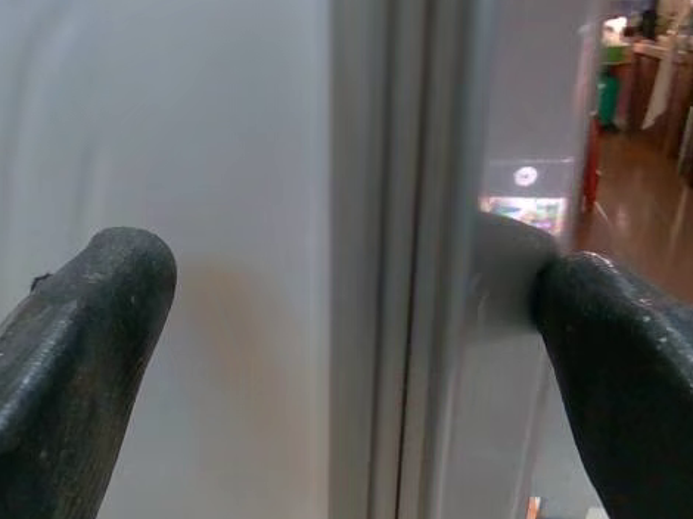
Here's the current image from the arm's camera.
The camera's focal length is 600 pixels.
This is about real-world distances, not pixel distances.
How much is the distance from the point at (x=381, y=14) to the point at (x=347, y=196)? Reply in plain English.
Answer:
Between the point at (x=381, y=14) and the point at (x=347, y=196), the distance is 2.8 centimeters.
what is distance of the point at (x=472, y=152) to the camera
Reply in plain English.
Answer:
Along the camera's viewing axis, the point at (x=472, y=152) is 9.1 centimeters out.
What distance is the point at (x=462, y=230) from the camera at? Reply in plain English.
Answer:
In this image, the depth of the point at (x=462, y=230) is roughly 9.4 centimeters.
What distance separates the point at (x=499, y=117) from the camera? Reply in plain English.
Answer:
The z-distance from the camera to the point at (x=499, y=117) is 9.2 centimeters.
